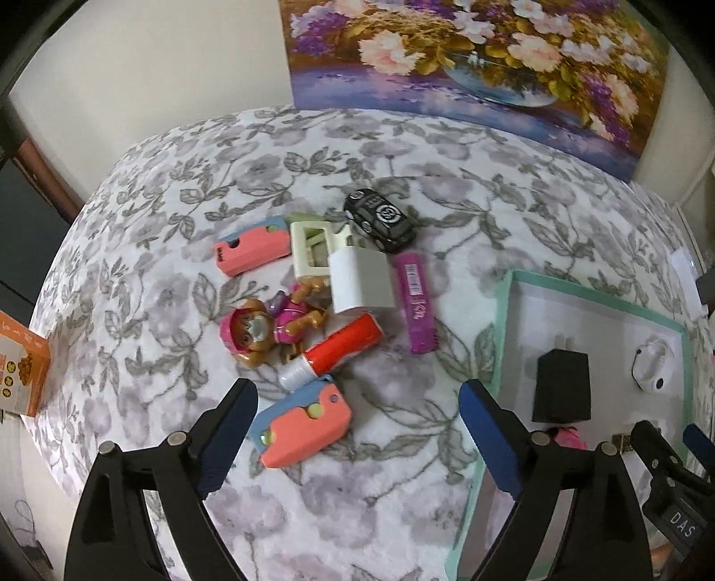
Tell me how far into the scene the coral case near <304, 425> sits, measured from the camera. (in inches) Approximately 6.2 inches.
Of the floral cloth near <179, 179> and the spot at <307, 281>, which sits deeper in the scene? The floral cloth near <179, 179>.
What is the depth value of the spot at <352, 216>? (in inches) Approximately 9.3 inches.
Depth-wise, which is further back, the spot at <251, 406> or the spot at <264, 212>? The spot at <264, 212>.
the camera and the spot at <412, 145> more than 20 inches apart? No.
depth from camera for the spot at <336, 73>
(in inches) Approximately 11.4 inches.
What's the camera depth reading for the spot at <417, 225>? (in inches) Approximately 9.3 inches.
